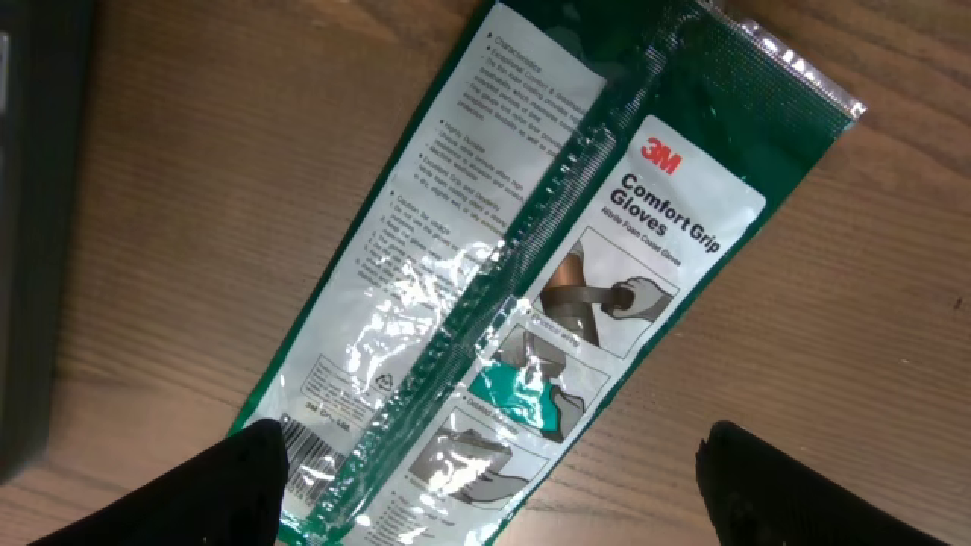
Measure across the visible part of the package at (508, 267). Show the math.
Physical span ≈ 13.8 cm
Endpoints: (388, 163), (630, 372)
Span in the image = √((630 - 388)² + (372 - 163)²) = 320 px
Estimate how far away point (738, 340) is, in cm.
21.6
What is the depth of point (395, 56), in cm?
19.0
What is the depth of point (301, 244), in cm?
21.2
